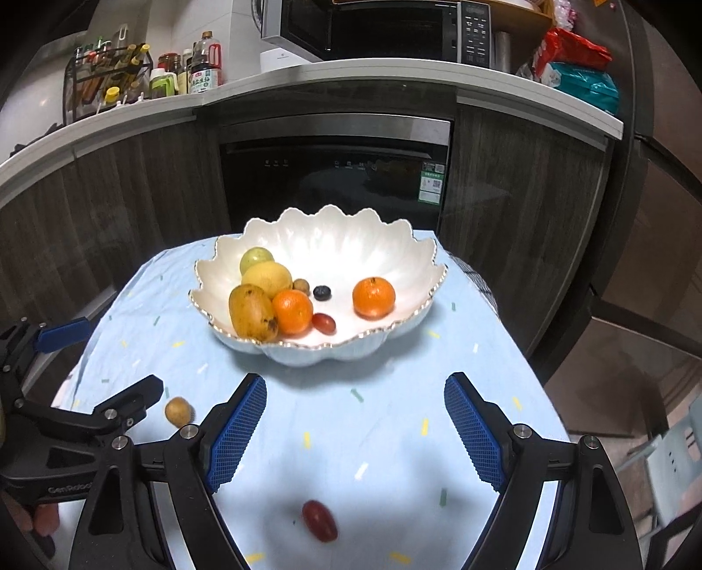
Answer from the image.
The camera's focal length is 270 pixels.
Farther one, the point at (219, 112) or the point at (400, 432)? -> The point at (219, 112)
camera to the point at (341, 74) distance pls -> 14.7in
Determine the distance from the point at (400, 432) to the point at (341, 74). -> 22.1in
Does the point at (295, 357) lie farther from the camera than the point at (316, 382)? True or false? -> False
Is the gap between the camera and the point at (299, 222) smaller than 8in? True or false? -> False
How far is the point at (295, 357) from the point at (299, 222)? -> 10.1in
